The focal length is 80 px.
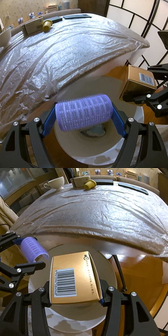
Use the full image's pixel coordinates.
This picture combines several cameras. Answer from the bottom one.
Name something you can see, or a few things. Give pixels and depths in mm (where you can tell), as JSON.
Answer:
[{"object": "bin", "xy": [108, 271]}, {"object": "barcode", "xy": [73, 277], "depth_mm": 82}]

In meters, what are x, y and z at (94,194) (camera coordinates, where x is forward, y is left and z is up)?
(0.201, -0.038, 0.180)

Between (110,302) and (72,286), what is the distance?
0.135 feet

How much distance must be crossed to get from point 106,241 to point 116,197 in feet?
0.543

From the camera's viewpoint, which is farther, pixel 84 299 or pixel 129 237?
pixel 129 237

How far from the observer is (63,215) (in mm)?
166

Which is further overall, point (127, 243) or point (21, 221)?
point (21, 221)

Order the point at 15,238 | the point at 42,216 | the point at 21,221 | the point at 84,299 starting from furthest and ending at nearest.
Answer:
the point at 21,221, the point at 42,216, the point at 15,238, the point at 84,299

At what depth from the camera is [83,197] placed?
198 mm

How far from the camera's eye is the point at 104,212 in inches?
5.76

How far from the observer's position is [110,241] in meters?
0.117

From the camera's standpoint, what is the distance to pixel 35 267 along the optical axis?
8.6cm

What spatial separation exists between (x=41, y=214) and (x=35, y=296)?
22.9 cm

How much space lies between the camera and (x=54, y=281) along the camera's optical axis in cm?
8.0

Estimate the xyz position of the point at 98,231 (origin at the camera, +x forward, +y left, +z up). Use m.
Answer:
(0.125, -0.024, 0.033)

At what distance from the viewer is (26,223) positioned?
20.0 centimetres

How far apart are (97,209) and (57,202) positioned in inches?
5.91

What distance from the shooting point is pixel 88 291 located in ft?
0.233
